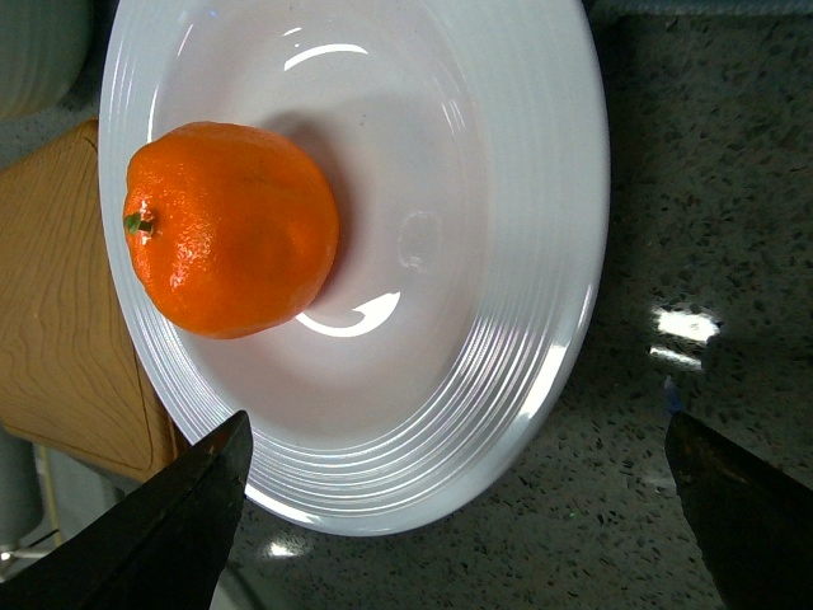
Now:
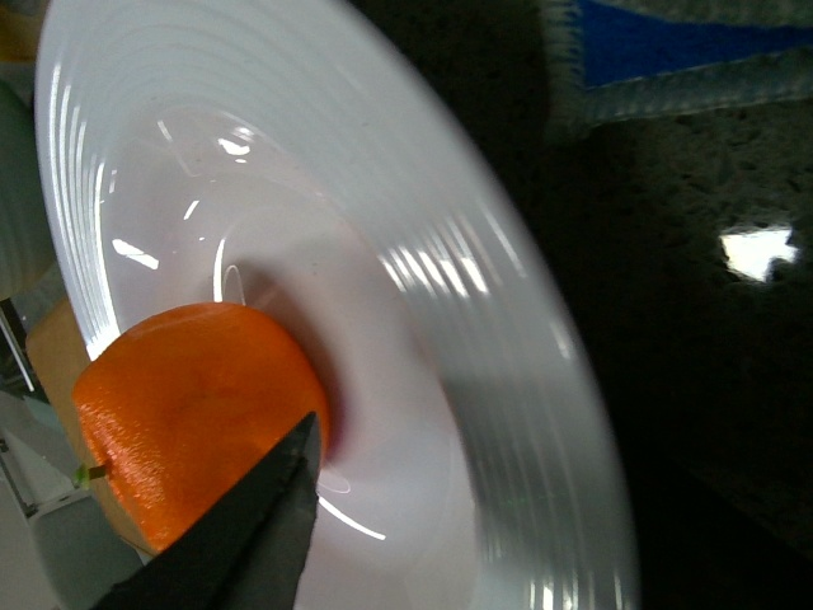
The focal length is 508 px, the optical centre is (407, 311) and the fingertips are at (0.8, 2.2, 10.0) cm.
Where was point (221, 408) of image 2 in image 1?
[273, 193]
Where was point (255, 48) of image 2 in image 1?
out of view
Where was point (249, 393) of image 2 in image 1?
[297, 192]
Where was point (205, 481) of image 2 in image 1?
[248, 248]
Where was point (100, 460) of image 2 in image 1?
[151, 217]
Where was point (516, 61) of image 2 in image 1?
out of view
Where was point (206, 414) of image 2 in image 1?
[261, 192]
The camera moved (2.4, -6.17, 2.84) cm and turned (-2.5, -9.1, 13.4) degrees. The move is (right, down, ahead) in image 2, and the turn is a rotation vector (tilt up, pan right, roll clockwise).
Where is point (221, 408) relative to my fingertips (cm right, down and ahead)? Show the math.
In image 1: (273, 193)
Lens distortion: small
Corrected for the turn = (273, 193) rotated by (2.5, 9.1, -13.4) degrees = (330, 198)
Shift in y = 198 - 408 = -210 px
Pixels from centre = 198 - 311 = -113 px
Depth = (focal length × move down - pixels from centre × move ahead) / shift = (508 × (-6.17) - (-113) × 2.84) / (-210) = (-3134.36 - (-320.92)) / (-210) = -2813.44 / (-210) = 13.4 cm
Right of the camera = (x - centre x) × depth / focal length = (221 - 407) × 13.4 / 508 = -4.9 cm
Down from the camera = (y - centre y) × depth / focal length = (408 - 311) × 13.4 / 508 = 2.6 cm
Offset = (right, down, depth) - fingertips = (-4.9, 2.6, 13.4) - (0.8, 2.2, 10.0) = (-5.7, 0.4, 3.4) cm
If I closed now, would that point be between the fingertips? no
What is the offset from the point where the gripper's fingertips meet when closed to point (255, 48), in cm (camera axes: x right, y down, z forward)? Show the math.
In image 1: out of view, so can't triangulate
Depth ≈ 8.1 cm
Right of the camera = (x - centre x) × depth / focal length = (255 - 407) × 8.1 / 508 = -2.4 cm
Down from the camera = (y - centre y) × depth / focal length = (48 - 311) × 8.1 / 508 = -4.2 cm
Offset = (right, down, depth) - fingertips = (-2.4, -4.2, 8.1) - (0.8, 2.2, 10.0) = (-3.2, -6.4, -1.9) cm
If I closed now, would that point be between the fingertips? no
